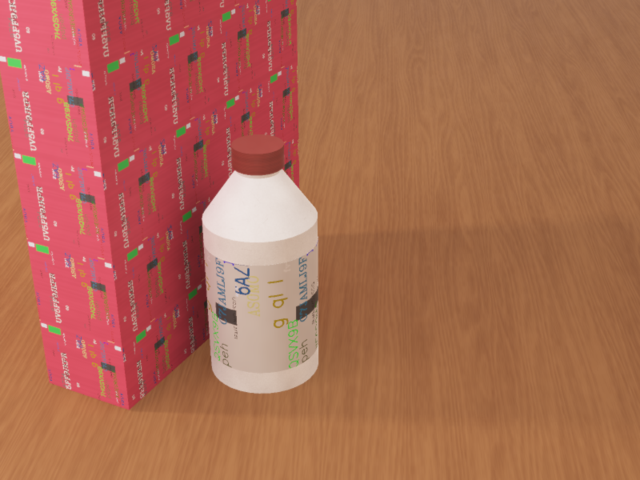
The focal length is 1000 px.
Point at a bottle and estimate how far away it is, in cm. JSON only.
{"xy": [262, 273], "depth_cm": 56.5}
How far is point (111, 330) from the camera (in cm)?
56.6
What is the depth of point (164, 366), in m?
0.614
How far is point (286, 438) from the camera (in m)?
0.566
